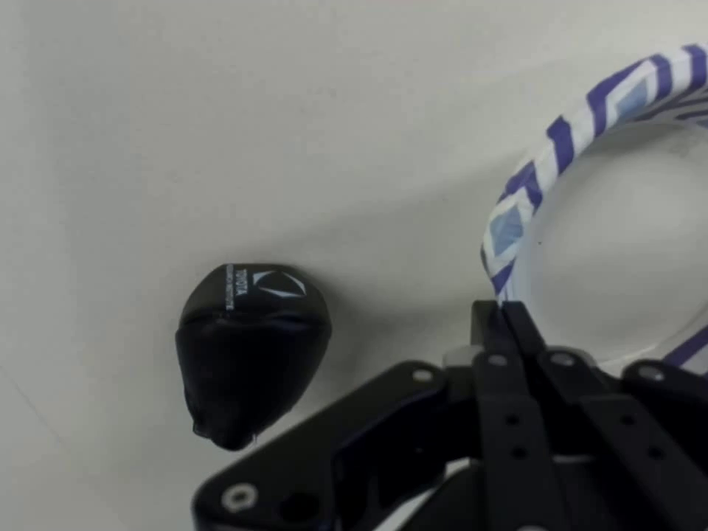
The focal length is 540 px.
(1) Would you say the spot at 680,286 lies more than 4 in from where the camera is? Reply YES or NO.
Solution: YES.
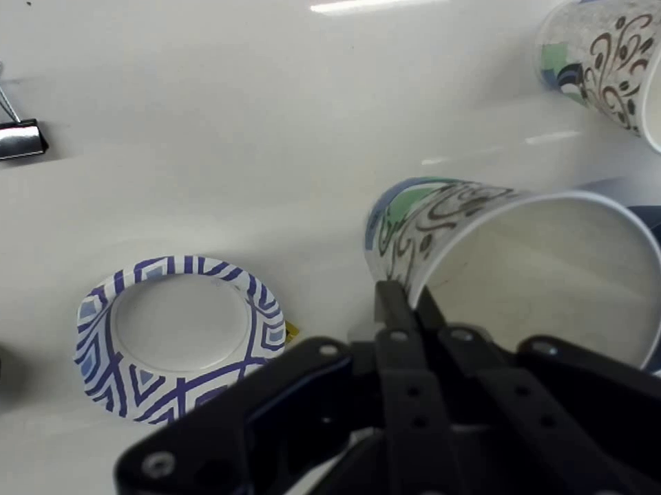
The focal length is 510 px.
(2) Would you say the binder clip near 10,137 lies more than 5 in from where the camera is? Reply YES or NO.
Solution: YES.
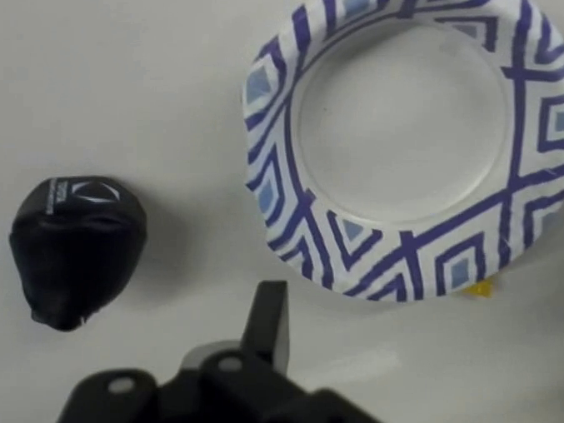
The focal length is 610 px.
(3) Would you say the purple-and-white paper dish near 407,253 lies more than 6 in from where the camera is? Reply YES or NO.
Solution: YES.
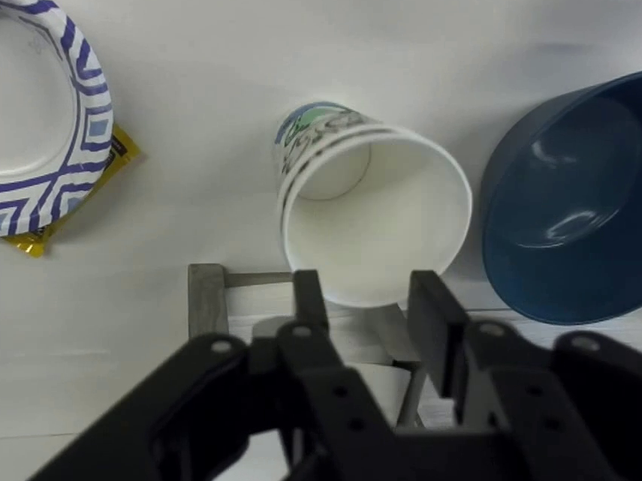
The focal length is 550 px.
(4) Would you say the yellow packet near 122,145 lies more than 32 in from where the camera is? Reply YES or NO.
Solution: NO.
